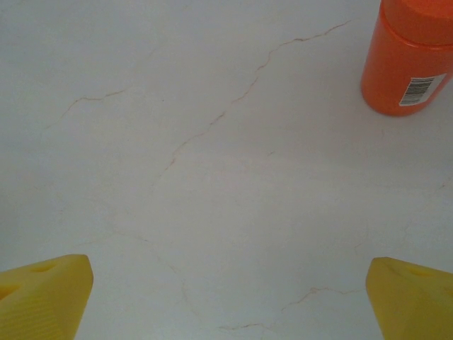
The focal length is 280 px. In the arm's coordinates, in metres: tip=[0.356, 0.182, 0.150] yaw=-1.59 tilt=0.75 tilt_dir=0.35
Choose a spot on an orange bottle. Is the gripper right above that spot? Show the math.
Orange bottle: pixel (409, 60)
Where the gripper would land: (282, 248)
Offset right in the image: about 0.080 m
Offset up in the image: about 0.101 m
Image right, in the arm's axes = (cos(yaw), sin(yaw)) = (cos(-1.59), sin(-1.59)) = (-0.019, -1.000)
Image up, in the arm's axes = (-sin(yaw), cos(yaw)) = (1.000, -0.019)
Move = offset right * image right + offset up * image up = 0.080 * (-0.019, -1.000) + 0.101 * (1.000, -0.019) = (0.099, -0.082) m
New position = tip + move = (0.356, 0.182) + (0.099, -0.082) = (0.455, 0.100) m
Length of the move = sqrt(0.099^2 + (-0.082)^2) = 0.129 m
Lined up (within 0.02 m)? 0.129 >= 0.02, so no
